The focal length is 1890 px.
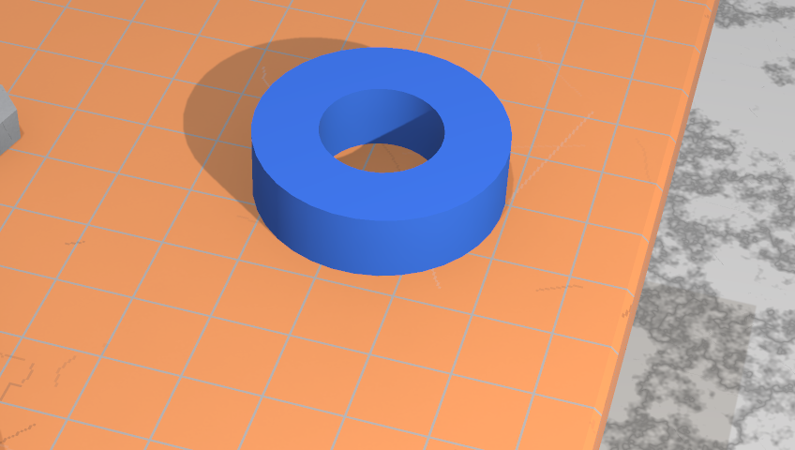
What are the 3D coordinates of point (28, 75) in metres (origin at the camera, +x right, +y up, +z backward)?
(-0.101, 0.041, -0.519)

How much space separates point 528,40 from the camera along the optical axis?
1.763 ft

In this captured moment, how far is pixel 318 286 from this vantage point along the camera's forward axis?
1.528 feet

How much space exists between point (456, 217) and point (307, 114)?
4.9cm

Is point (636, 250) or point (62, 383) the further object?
point (636, 250)

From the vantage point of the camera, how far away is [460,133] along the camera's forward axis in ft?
1.57

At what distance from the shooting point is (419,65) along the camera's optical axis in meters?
0.50

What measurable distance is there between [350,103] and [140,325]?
8.3cm

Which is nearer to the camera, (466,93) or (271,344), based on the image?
(271,344)

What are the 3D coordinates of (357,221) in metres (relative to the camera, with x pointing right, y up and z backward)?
(-0.010, 0.001, -0.457)

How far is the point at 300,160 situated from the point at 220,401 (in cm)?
6.7

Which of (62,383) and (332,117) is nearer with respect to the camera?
(62,383)

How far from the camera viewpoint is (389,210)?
1.504ft

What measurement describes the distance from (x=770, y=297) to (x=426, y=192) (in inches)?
47.08

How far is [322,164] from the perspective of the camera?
0.47m

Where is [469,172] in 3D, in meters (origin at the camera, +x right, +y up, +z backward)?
(0.018, 0.013, -0.469)

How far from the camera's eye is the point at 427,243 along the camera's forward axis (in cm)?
46.4

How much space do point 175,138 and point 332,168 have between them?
0.06 m

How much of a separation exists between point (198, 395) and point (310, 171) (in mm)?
65

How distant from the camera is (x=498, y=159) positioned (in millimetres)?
473

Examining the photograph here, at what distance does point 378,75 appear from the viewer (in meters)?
0.49
